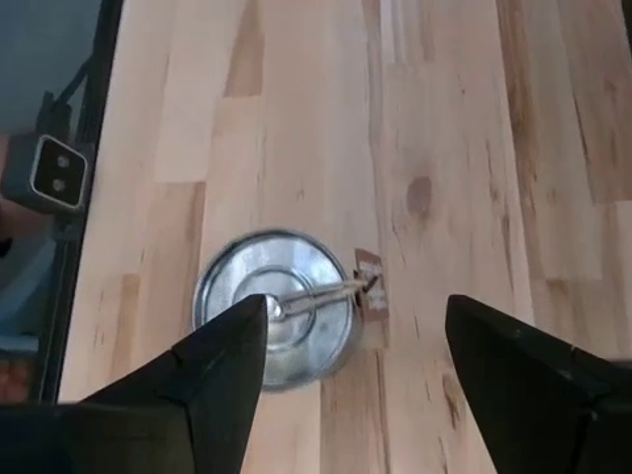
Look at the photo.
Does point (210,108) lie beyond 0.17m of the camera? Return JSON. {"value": true}
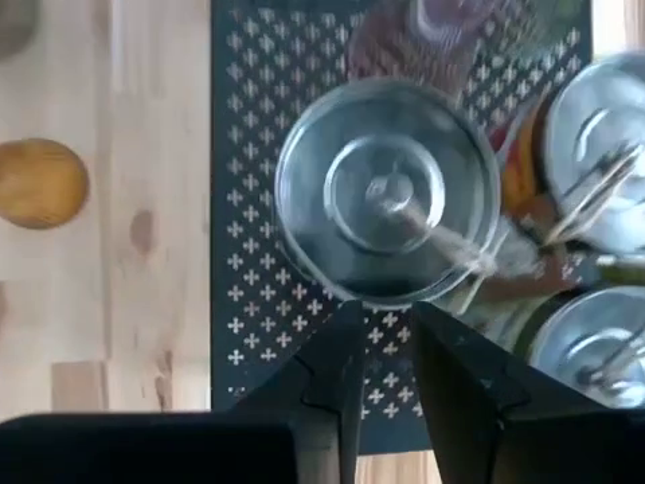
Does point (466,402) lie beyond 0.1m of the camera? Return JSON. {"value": false}
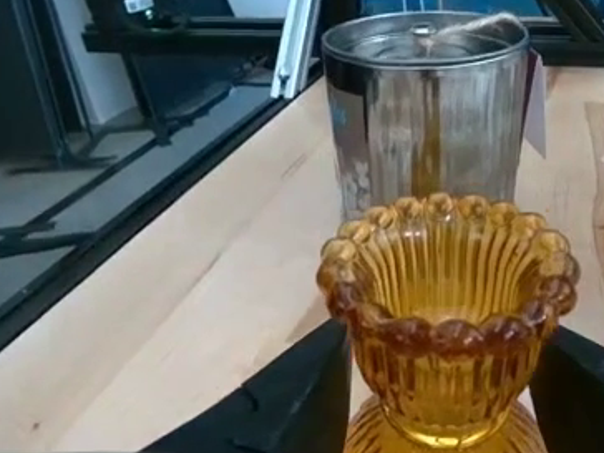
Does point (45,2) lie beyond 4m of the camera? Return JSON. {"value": false}
